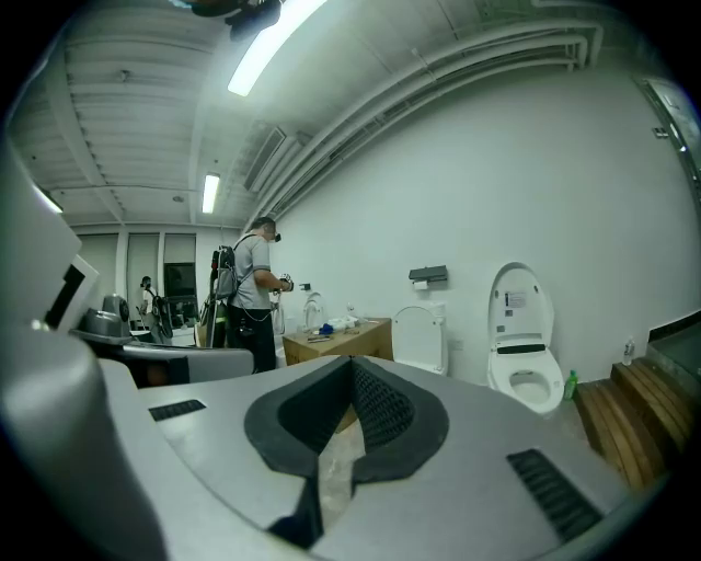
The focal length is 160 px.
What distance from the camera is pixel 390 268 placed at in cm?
146.8

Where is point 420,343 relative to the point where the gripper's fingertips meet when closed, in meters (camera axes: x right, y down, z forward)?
(0.451, 0.400, 0.890)

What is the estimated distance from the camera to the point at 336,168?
1.879 metres

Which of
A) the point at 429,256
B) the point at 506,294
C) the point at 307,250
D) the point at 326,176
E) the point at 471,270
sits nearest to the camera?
the point at 506,294

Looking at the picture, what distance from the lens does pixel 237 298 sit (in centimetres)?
111.9

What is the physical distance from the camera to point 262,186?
222.9cm

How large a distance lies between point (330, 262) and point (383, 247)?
30.54 inches

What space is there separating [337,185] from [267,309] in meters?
1.583

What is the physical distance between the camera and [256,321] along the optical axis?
1163 millimetres

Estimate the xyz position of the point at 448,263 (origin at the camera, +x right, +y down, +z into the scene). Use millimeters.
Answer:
(715, -81, 1131)

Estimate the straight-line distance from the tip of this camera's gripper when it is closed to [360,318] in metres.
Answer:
1.536

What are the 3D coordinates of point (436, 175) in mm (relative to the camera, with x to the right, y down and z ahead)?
(667, -781, 1119)

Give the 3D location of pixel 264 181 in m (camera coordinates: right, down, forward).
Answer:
(-1.309, -1.391, 2.123)

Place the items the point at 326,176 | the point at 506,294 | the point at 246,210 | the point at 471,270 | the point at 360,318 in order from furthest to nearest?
the point at 246,210, the point at 326,176, the point at 360,318, the point at 471,270, the point at 506,294

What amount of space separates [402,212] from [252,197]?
9.530ft

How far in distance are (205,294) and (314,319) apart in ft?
10.196

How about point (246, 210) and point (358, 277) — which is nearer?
point (358, 277)

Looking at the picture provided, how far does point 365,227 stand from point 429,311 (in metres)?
1.026

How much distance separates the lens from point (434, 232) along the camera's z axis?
1.185 meters

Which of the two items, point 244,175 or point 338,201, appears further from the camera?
point 244,175

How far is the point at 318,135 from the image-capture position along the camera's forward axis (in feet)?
4.517

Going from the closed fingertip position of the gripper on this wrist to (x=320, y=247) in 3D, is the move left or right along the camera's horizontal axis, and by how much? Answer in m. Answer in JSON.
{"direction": "left", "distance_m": 0.411}

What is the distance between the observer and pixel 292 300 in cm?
276.8

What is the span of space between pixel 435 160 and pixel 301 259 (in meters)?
2.119

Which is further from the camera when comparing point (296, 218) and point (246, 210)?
point (246, 210)

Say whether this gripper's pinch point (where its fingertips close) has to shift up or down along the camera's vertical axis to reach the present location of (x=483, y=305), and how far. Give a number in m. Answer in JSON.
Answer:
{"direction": "down", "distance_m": 0.162}

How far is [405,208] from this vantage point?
4.345 feet
